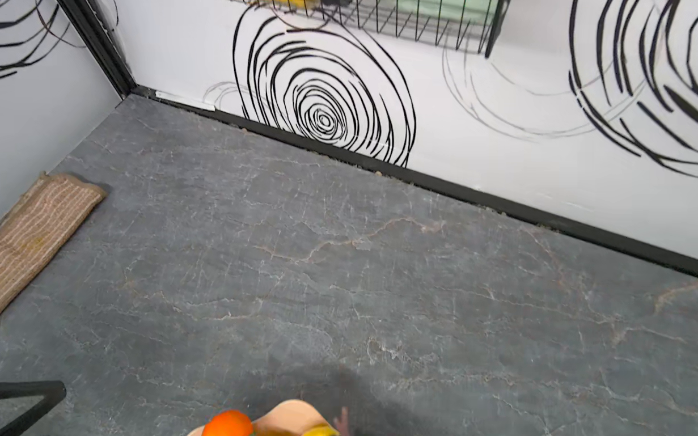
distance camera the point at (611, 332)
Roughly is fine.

Estimated at 42 centimeters.

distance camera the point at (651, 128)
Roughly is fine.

Estimated at 40 centimeters.

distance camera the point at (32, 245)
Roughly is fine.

Estimated at 53 centimeters.

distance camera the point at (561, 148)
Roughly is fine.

Estimated at 46 centimeters.

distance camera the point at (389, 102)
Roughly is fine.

Estimated at 54 centimeters.

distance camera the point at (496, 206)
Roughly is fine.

Estimated at 54 centimeters.

